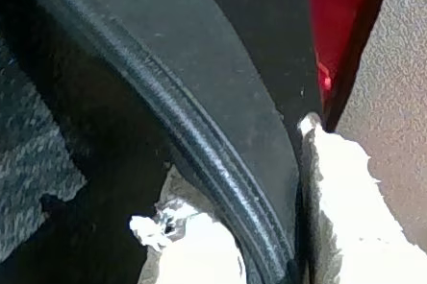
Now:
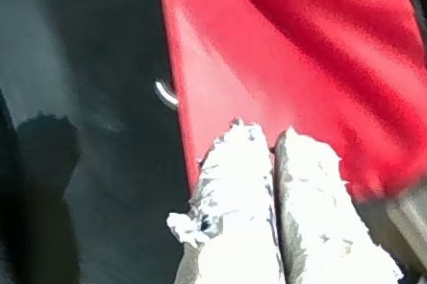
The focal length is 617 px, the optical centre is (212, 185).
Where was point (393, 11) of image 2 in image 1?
hidden
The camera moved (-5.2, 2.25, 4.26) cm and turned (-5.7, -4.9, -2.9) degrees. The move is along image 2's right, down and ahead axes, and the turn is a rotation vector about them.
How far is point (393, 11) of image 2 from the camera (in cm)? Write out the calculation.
In image 1: hidden, so can't triangulate
Depth by eye ≈ 34.5 cm
